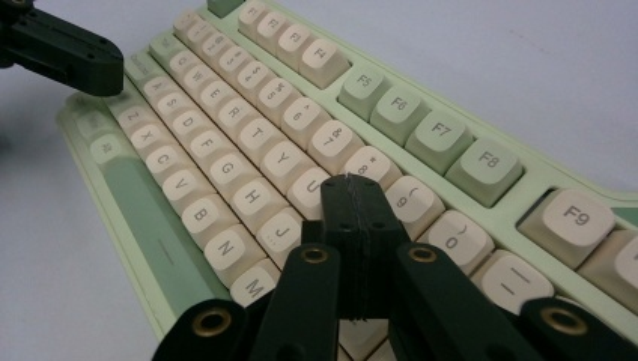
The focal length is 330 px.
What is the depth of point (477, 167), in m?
0.106
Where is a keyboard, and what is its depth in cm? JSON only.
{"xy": [258, 109], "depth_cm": 15.2}
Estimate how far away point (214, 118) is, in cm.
15.6
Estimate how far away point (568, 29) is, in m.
0.178
